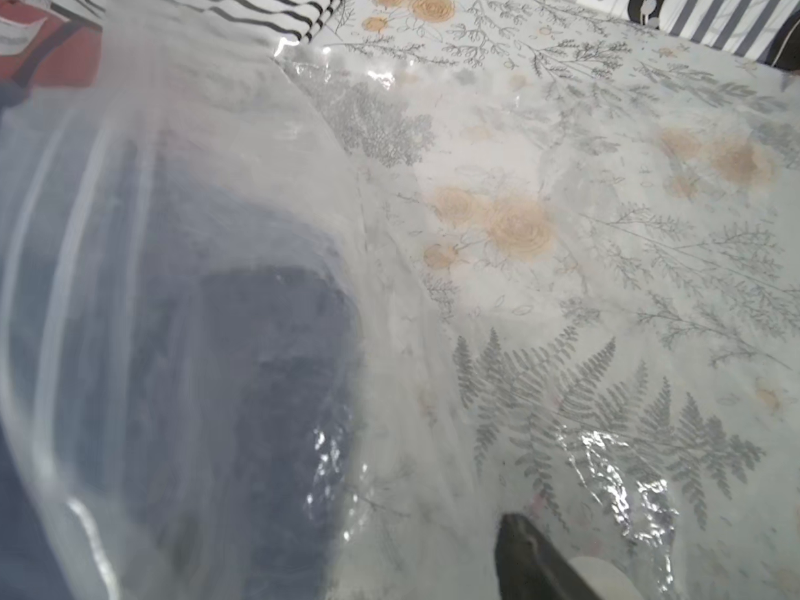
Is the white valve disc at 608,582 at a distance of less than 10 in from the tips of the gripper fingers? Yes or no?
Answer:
Yes
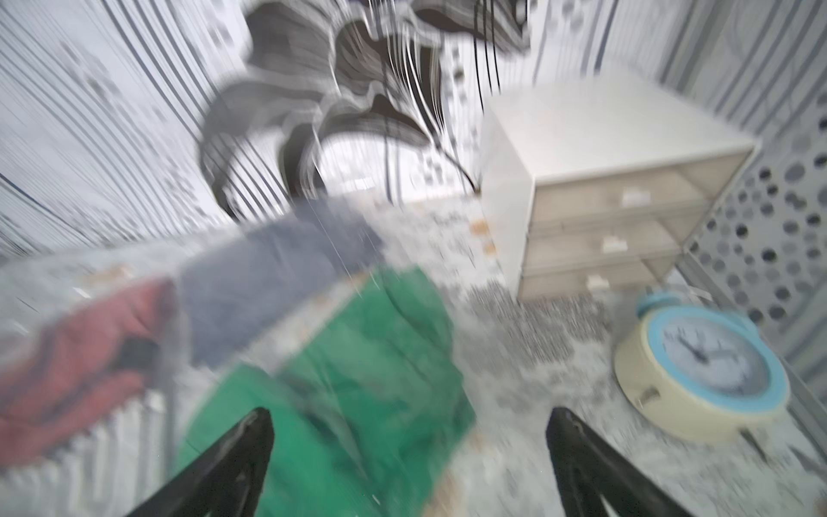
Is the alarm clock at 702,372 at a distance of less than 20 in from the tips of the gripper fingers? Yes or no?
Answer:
Yes
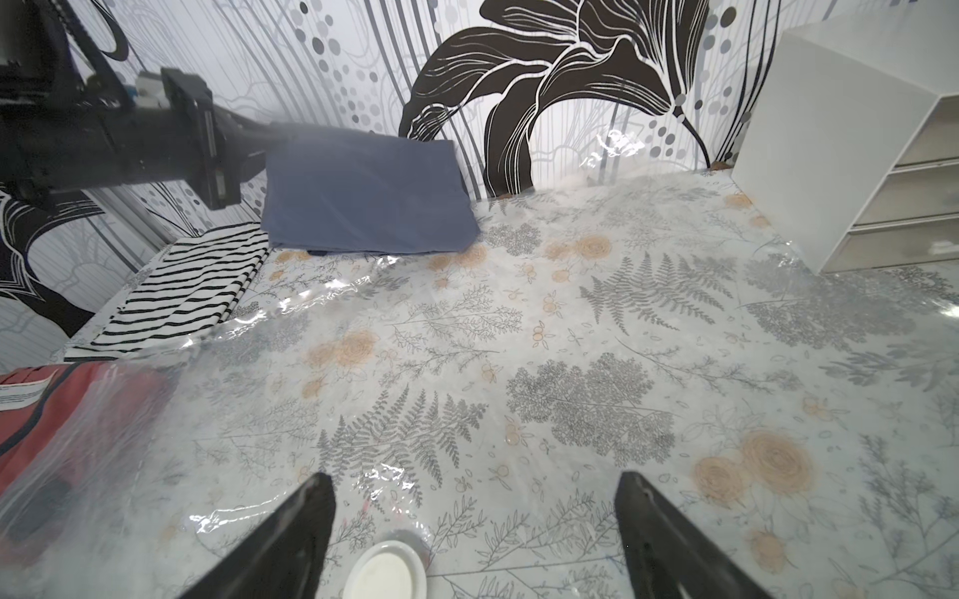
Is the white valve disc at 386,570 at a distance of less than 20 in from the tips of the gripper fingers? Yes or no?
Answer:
Yes
